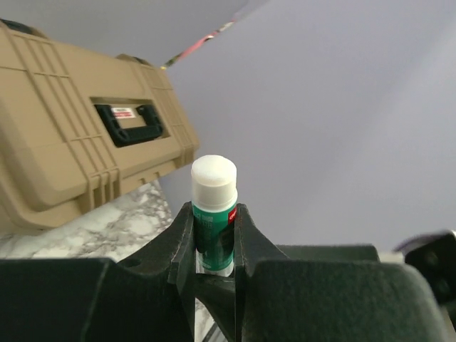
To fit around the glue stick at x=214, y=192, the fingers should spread 0.7 inches.
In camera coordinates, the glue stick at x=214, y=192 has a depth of 4.2 inches.
